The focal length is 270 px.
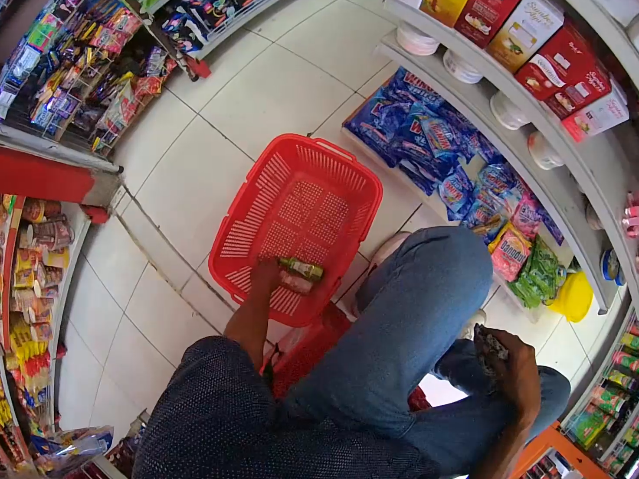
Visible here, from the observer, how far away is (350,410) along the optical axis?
31.1 centimetres

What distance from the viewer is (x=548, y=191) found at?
0.386 metres

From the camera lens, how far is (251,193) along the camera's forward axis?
62.4 centimetres

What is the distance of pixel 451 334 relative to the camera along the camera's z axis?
29.1 centimetres

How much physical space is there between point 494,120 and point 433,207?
1.068ft

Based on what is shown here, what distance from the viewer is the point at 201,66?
74.8 centimetres

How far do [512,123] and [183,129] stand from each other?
990mm

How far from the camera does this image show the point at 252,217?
0.705 metres

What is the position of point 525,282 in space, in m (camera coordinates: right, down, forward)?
(0.596, 0.123, 0.595)

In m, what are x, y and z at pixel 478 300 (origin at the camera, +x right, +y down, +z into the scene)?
(0.197, 0.075, 0.283)

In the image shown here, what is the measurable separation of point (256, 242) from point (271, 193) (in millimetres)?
164

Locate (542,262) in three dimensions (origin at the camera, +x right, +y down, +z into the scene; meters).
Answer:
(0.653, 0.065, 0.580)

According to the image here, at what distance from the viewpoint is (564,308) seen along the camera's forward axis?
60.2 centimetres

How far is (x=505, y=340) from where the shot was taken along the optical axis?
33.5cm

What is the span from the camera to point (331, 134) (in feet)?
2.581
